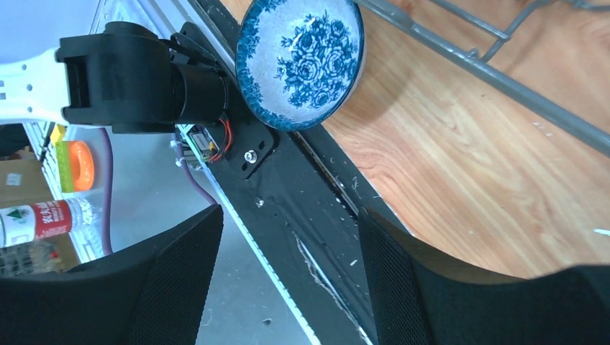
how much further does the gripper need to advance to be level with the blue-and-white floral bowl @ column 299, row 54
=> 0.182 m
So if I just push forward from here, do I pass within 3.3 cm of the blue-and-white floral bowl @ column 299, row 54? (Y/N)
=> Y
